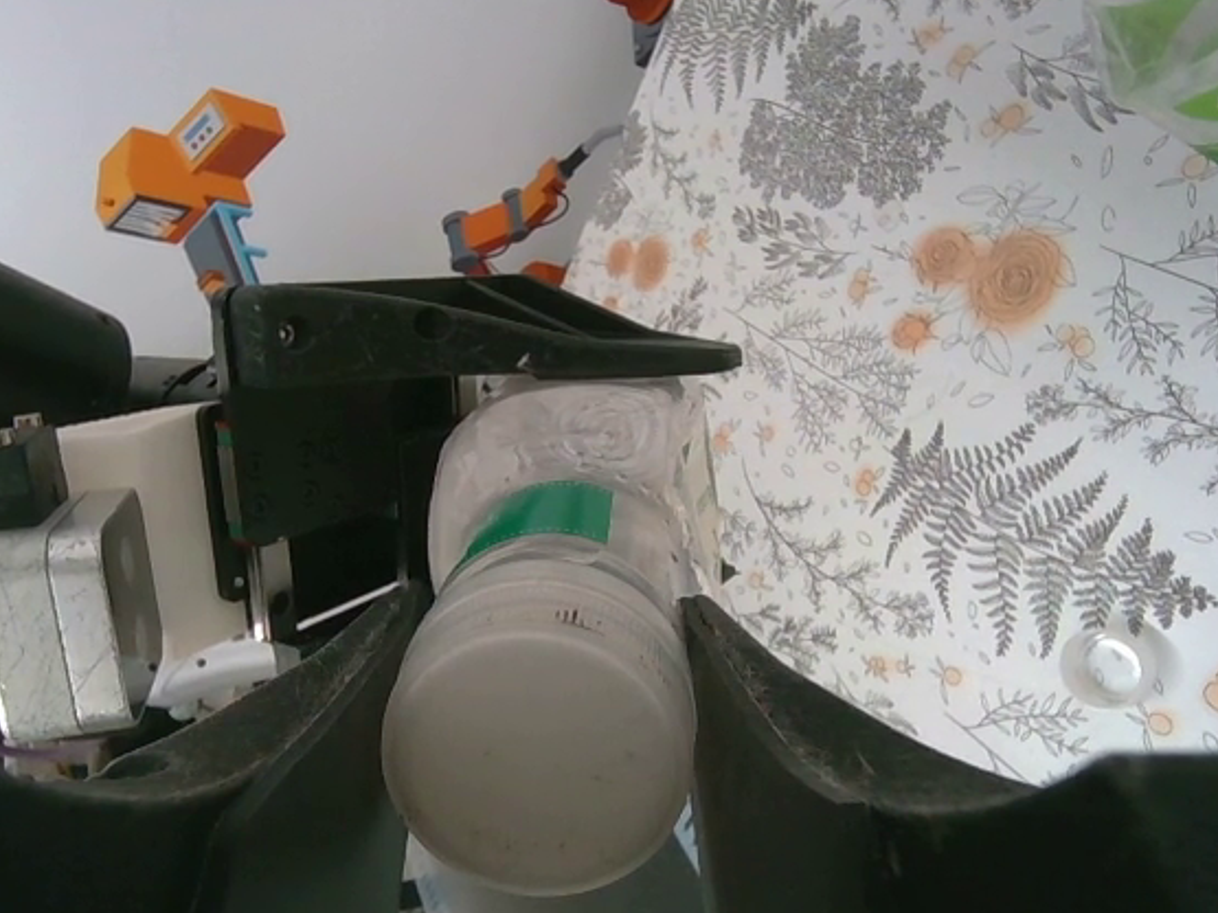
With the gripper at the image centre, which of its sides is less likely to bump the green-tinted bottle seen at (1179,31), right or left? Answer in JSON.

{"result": "left"}

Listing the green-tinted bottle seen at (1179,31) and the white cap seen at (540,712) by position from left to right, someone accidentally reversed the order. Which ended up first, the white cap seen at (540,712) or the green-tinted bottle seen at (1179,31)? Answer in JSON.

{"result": "the green-tinted bottle"}

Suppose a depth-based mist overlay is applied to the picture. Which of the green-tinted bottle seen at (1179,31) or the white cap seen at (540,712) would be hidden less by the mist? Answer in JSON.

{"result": "the white cap"}

